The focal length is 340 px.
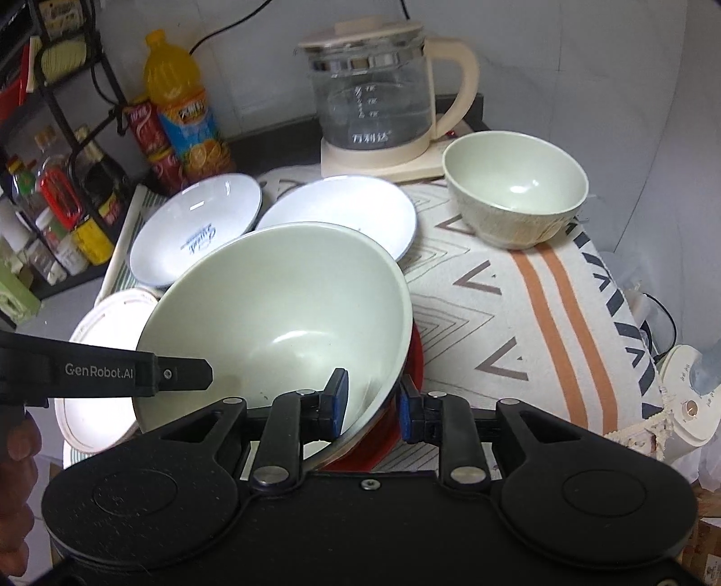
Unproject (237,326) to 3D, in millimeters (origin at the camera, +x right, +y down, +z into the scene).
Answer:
(-81, 16, 197)

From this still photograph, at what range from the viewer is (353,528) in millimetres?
44

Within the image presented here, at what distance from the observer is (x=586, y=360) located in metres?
0.242

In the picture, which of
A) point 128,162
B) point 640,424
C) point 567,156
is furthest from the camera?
point 128,162

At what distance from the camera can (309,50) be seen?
29.1 centimetres

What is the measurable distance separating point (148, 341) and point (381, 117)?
318 mm

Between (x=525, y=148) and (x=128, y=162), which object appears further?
(x=128, y=162)

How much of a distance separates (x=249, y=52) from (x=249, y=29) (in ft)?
0.128

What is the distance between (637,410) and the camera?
208 millimetres

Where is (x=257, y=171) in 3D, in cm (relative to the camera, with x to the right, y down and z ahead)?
(-17.2, -19.8, 47.2)

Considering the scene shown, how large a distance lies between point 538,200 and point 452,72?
0.950ft

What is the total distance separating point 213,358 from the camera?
0.185 meters

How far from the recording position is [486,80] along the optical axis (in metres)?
0.456

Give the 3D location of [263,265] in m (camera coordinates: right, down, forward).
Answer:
(-0.063, -0.020, 0.193)

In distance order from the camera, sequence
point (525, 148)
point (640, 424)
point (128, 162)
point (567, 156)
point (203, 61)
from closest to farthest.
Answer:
point (640, 424) < point (567, 156) < point (525, 148) < point (203, 61) < point (128, 162)

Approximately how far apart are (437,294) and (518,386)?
11.0cm

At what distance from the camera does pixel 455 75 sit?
1.477 feet

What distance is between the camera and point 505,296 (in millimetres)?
288

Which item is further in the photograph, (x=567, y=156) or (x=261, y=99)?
(x=261, y=99)

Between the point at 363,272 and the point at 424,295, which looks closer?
the point at 363,272

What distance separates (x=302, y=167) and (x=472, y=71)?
0.270 m

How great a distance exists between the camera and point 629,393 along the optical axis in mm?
217

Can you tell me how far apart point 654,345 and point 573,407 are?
0.803 meters
